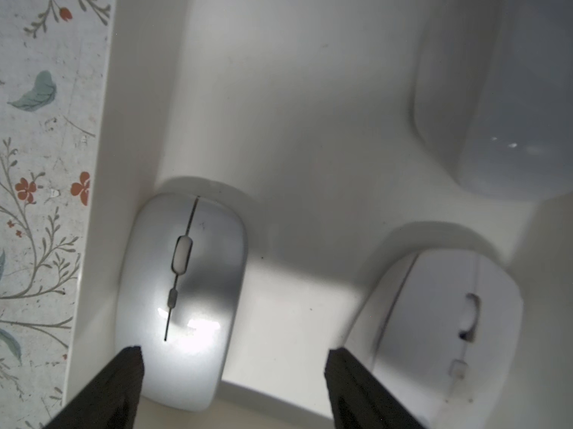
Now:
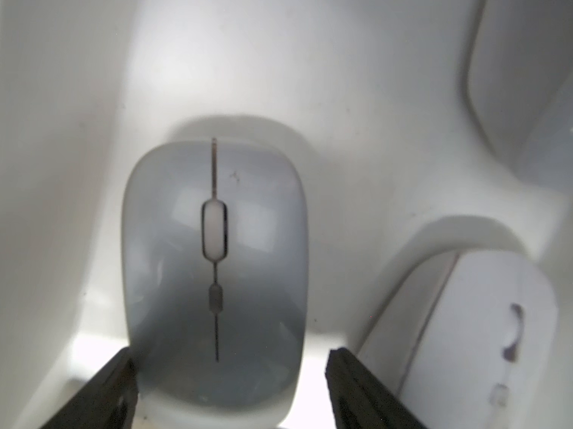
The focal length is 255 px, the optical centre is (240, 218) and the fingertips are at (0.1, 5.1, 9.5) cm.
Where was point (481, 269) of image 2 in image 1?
[437, 264]
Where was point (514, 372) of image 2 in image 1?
[470, 349]
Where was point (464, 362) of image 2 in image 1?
[424, 341]
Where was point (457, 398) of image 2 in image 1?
[419, 370]
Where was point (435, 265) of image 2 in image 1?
[401, 263]
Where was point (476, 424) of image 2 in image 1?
[439, 393]
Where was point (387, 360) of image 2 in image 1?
[365, 340]
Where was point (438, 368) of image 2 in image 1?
[402, 345]
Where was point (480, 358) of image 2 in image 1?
[438, 338]
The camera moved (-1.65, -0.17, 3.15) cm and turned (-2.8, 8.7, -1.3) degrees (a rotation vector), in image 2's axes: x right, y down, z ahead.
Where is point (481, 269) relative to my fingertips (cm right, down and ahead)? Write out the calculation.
In image 1: (437, 264)
Lens distortion: small
With the camera's turn undone = (437, 264) rotated by (2.8, -8.7, 1.3) degrees = (379, 251)
Shift in x = 379 − 481 = -102 px
Pixels from centre = 379 − 240 = 139 px
Depth = (focal length × move right − pixels from centre × move ahead) / shift = (255 × (-1.65) − 139 × 3.15) / (-102) = (-420.75 − 437.85) / (-102) = -858.6 / (-102) = 8.4 cm
Right of the camera = (x − centre x) × depth / focal length = (481 − 240) × 8.4 / 255 = 7.9 cm
Down from the camera = (y − centre y) × depth / focal length = (269 − 218) × 8.4 / 255 = 1.7 cm
From the fingertips = (right, down, depth) − fingertips = (7.9, 1.7, 8.4) − (0.1, 5.1, 9.5) = (7.8, -3.4, -1.1) cm
Between the fingers? no
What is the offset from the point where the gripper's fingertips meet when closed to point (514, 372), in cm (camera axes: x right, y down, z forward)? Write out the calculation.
In image 1: (470, 349)
Lens distortion: small
With the camera's turn undone = (470, 349) rotated by (2.8, -8.7, 1.3) degrees = (401, 325)
Shift in x = 401 − 514 = -113 px
Pixels from centre = 401 − 240 = 161 px
Depth = (focal length × move right − pixels from centre × move ahead) / shift = (255 × (-1.65) − 161 × 3.15) / (-113) = (-420.75 − 507.15) / (-113) = -927.9 / (-113) = 8.2 cm
Right of the camera ≈ 8.9 cm
Down from the camera ≈ 4.7 cm
From the fingertips = (right, down, depth) − fingertips = (8.9, 4.7, 8.2) − (0.1, 5.1, 9.5) = (8.8, -0.4, -1.3) cm
Between the fingers? no
